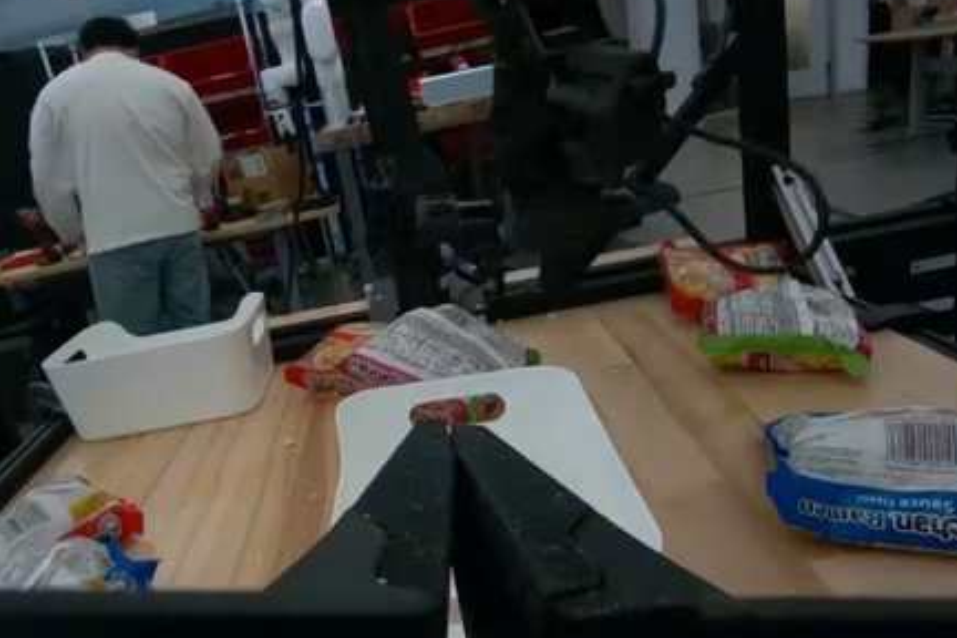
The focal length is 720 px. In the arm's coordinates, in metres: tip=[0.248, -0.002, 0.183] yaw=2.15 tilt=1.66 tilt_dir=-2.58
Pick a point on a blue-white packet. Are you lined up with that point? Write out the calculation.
Blue-white packet: pixel (911, 479)
Spot straight below the gripper: below the picture
Offset right in the picture ≈ 0.210 m
Offset up in the picture ≈ 0.208 m
Picture right, in the arm's axes = (cos(yaw), sin(yaw)) = (cos(2.15), sin(2.15)) = (-0.547, 0.837)
Picture up, in the arm's axes = (-sin(yaw), cos(yaw)) = (-0.837, -0.547)
Move = offset right * picture right + offset up * picture up = 0.210 * (-0.547, 0.837) + 0.208 * (-0.837, -0.547) = (-0.289, 0.062) m
Target = tip + move = (0.248, -0.002) + (-0.289, 0.062) = (-0.041, 0.060) m
Length of the move = sqrt((-0.289)^2 + 0.062^2) = 0.296 m
Lined up (within 0.02 m)? 0.296 >= 0.02, so no
